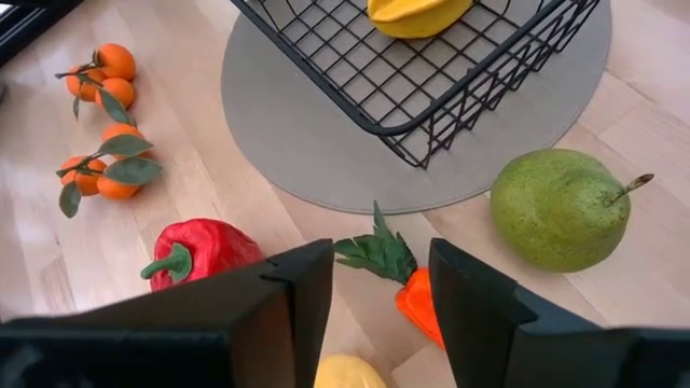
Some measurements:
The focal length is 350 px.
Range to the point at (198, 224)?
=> Roughly 259mm
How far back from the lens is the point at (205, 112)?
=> Roughly 389mm
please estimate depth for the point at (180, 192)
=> Roughly 366mm
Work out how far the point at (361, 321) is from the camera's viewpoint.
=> Roughly 283mm
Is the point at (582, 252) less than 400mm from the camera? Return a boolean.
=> True
